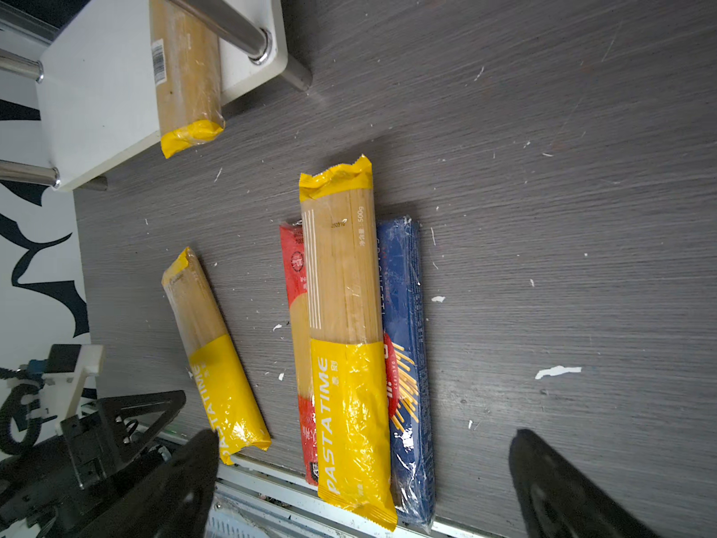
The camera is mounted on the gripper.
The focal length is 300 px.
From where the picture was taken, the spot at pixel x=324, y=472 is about 31.0 cm away.
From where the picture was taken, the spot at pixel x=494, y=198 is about 26.5 cm away.
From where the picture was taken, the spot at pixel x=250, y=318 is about 43.0 cm away.
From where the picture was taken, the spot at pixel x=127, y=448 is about 30.8 cm away.
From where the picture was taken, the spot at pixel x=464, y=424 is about 29.0 cm away.
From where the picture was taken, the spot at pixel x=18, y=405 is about 31.9 cm away.
